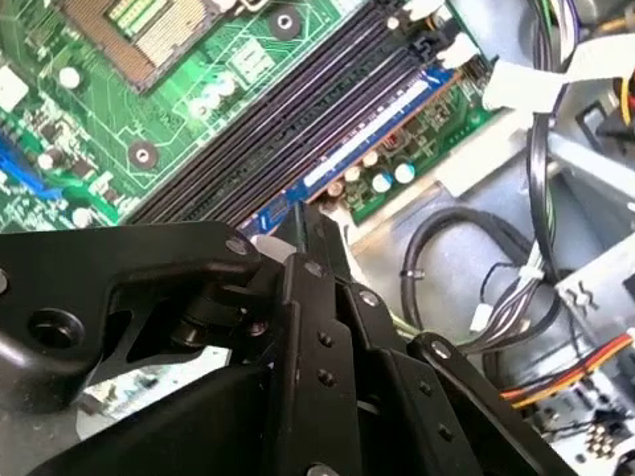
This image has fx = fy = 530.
Which is closer: the ram at pixel 360,140, the point at 295,320?
(A) the ram at pixel 360,140
(B) the point at 295,320
Answer: (B) the point at 295,320
Kindly provide the distance between the ram at pixel 360,140 and the point at 524,394.
(A) 0.26 metres
(B) 0.06 metres
(C) 0.54 metres
(D) 0.12 metres
Answer: (D) 0.12 metres
Along the viewing direction, how far away is the point at 524,394?
(A) 0.22 metres
(B) 0.11 metres
Answer: (A) 0.22 metres
the point at 213,152 vs the point at 286,361, which is further away
(A) the point at 213,152
(B) the point at 286,361
Answer: (A) the point at 213,152
How much distance separates the camera from the point at 162,1?
(A) 0.63 metres
(B) 0.18 metres
(C) 0.34 metres
Answer: (B) 0.18 metres
